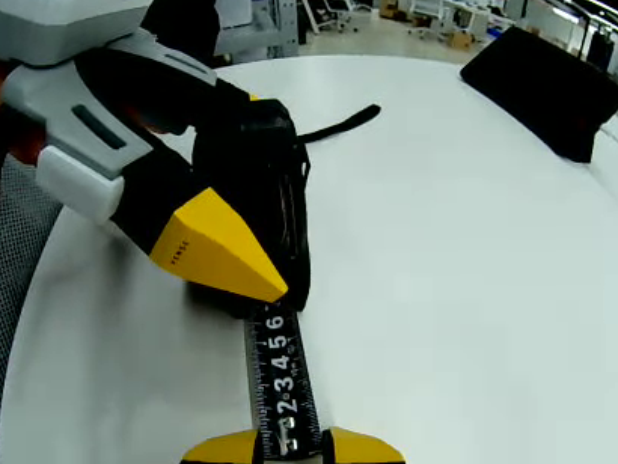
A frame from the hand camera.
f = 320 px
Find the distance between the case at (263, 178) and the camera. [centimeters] 12.4 centimeters.
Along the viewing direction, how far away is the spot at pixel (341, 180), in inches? I'd say 9.3 inches.
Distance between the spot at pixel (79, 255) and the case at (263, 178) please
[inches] Close to 6.8 inches.
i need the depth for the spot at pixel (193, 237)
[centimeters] Around 10.1 centimeters.
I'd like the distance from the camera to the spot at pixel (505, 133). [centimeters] About 29.4 centimeters.
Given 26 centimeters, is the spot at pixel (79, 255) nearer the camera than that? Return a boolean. True
